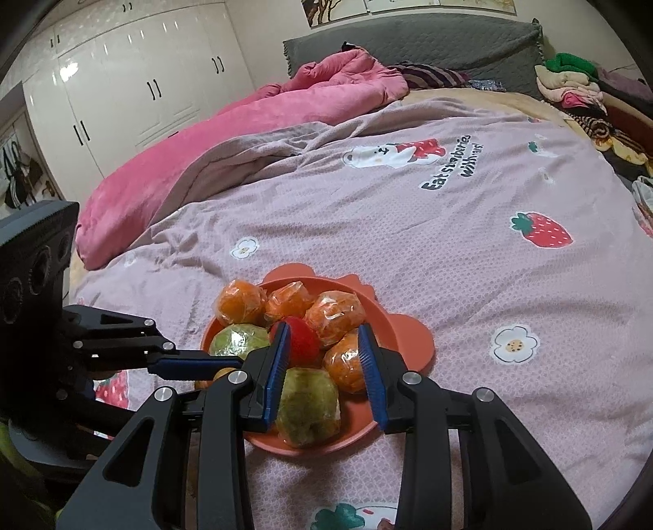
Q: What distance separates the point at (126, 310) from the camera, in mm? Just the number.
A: 248
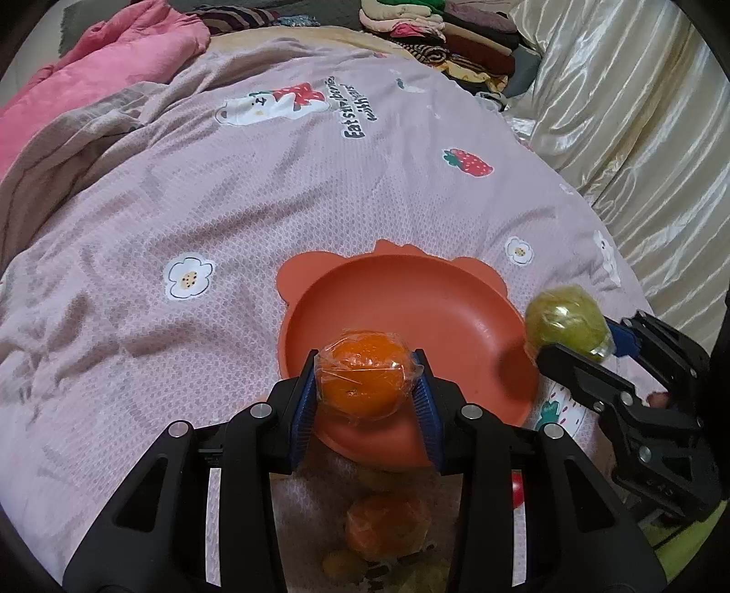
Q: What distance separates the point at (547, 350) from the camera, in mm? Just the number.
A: 105
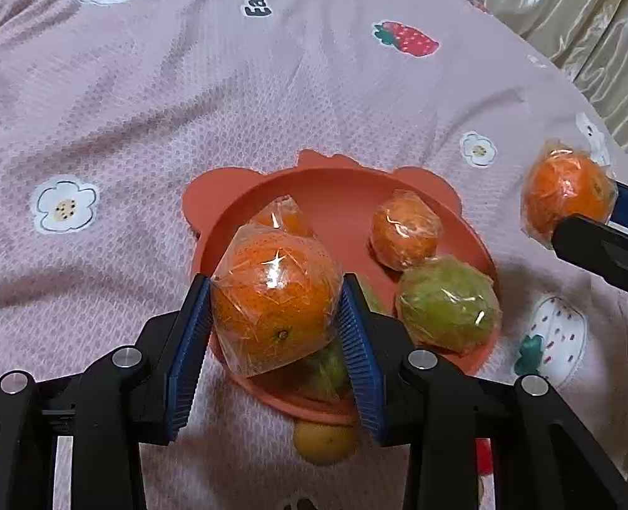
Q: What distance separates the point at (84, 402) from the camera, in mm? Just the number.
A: 61
